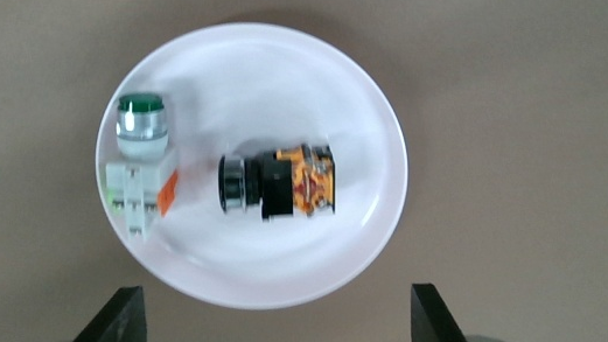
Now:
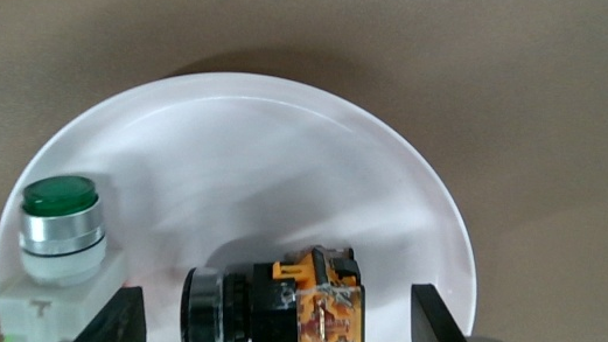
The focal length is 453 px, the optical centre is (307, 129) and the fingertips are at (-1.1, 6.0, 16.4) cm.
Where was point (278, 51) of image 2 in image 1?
[282, 11]
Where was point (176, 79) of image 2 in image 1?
[216, 28]
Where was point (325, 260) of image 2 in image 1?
[310, 149]
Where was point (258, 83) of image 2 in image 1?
[268, 31]
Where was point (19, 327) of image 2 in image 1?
[119, 183]
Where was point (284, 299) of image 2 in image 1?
[284, 172]
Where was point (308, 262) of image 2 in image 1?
[299, 150]
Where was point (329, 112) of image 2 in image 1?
[316, 53]
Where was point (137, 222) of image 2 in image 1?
[186, 126]
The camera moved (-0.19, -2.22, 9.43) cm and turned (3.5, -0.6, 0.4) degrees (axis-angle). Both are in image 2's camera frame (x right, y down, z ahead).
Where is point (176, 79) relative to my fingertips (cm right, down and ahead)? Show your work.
In image 1: (216, 28)
Lens distortion: small
Corrected for the turn = (216, 28) rotated by (-3.5, 0.6, -0.4) degrees = (221, 57)
Disparity in x = 221 - 176 = 45 px
Pixels from centre = 221 - 307 = -86 px
Depth = (focal length × move right - pixels from centre × move ahead) / disparity = (453 × (-0.19) - (-86) × 9.43) / 45 = (-86.07 - (-810.98)) / 45 = 724.91 / 45 = 16.1 cm
Right of the camera = (x - centre x) × depth / focal length = (176 - 307) × 16.1 / 453 = -4.7 cm
Down from the camera = (y - centre y) × depth / focal length = (79 - 129) × 16.1 / 453 = -1.8 cm
From the fingertips = (right, down, depth) - fingertips = (-4.7, -1.8, 16.1) - (-1.1, 6.0, 16.4) = (-3.6, -7.8, -0.3) cm
Between the fingers? no
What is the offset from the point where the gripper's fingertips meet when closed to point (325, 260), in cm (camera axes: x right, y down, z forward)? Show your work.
In image 1: (310, 149)
Lens distortion: small
Corrected for the turn = (310, 149) rotated by (-3.5, 0.6, -0.4) degrees = (315, 177)
Disparity in y = 177 - 260 = -83 px
Pixels from centre = 177 - 129 = 48 px
Depth = (focal length × move down - pixels from centre × move ahead) / disparity = (453 × (-2.22) - 48 × 9.43) / (-83) = (-1005.66 - 452.64) / (-83) = -1458.3 / (-83) = 17.6 cm
Right of the camera = (x - centre x) × depth / focal length = (325 - 307) × 17.6 / 453 = 0.7 cm
Down from the camera = (y - centre y) × depth / focal length = (260 - 129) × 17.6 / 453 = 5.1 cm
From the fingertips = (right, down, depth) - fingertips = (0.7, 5.1, 17.6) - (-1.1, 6.0, 16.4) = (1.8, -0.9, 1.2) cm
Between the fingers? maybe
